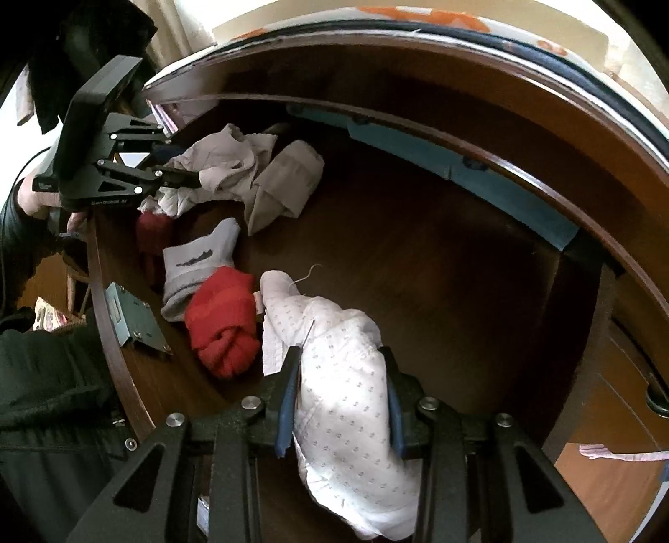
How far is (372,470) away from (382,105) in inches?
6.06

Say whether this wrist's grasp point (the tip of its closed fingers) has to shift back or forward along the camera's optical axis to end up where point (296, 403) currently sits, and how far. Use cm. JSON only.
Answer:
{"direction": "back", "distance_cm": 4.3}

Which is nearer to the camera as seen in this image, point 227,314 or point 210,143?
point 227,314

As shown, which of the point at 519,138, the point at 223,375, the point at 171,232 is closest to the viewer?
the point at 519,138

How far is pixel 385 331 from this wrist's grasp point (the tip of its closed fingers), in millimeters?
44

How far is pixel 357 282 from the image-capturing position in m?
0.18

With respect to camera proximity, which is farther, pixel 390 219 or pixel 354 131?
pixel 354 131

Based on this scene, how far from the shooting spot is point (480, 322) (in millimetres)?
152

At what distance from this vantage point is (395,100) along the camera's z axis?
0.313 ft

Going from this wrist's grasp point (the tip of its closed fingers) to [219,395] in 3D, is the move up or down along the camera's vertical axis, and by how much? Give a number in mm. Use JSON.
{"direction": "down", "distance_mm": 35}

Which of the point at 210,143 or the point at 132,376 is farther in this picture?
the point at 210,143

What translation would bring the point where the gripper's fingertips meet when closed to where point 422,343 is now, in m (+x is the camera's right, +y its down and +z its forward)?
(0.052, -0.001, 0.024)

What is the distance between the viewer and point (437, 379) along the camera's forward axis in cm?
14.1

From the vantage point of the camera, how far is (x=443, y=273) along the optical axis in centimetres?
17.2

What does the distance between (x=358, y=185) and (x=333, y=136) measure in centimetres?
10.1

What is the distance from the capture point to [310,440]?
7.9 centimetres

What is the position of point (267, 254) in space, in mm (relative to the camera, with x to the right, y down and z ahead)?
(-57, -27, 202)

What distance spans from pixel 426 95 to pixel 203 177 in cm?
17.6

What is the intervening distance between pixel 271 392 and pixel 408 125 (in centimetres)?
12.9

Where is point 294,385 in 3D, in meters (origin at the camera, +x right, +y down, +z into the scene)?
(-0.016, 0.035, 0.087)

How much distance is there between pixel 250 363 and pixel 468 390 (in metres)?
0.13

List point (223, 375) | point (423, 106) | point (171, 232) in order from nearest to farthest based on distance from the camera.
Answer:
point (423, 106) < point (223, 375) < point (171, 232)

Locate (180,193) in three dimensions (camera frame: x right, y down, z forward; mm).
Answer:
(-143, -87, 192)

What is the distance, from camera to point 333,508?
70 mm

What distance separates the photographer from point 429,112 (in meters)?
0.09

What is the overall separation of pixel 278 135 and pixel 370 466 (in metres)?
0.36

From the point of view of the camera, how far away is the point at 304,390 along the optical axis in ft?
0.29
